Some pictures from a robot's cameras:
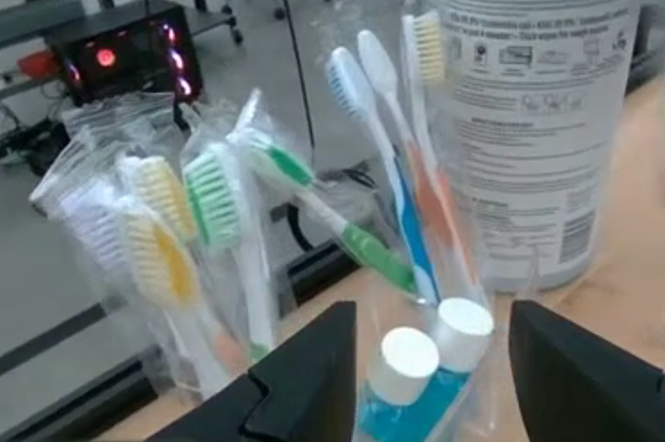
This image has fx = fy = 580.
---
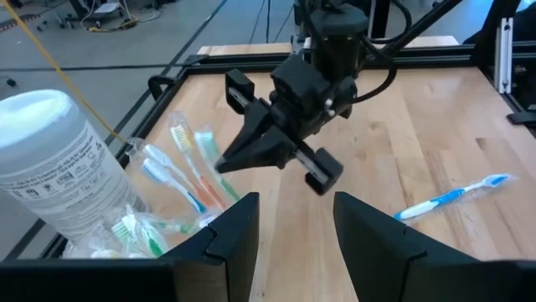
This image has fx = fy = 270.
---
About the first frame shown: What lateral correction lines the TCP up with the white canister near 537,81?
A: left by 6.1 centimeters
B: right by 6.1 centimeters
B

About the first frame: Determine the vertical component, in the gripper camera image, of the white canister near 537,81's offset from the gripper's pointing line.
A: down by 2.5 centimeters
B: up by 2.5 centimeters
B

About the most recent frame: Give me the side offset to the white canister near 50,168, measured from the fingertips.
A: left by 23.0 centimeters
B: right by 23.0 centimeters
A

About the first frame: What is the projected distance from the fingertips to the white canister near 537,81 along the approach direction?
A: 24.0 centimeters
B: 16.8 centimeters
B

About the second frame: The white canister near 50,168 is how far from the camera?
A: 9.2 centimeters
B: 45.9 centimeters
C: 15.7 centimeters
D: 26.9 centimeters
D

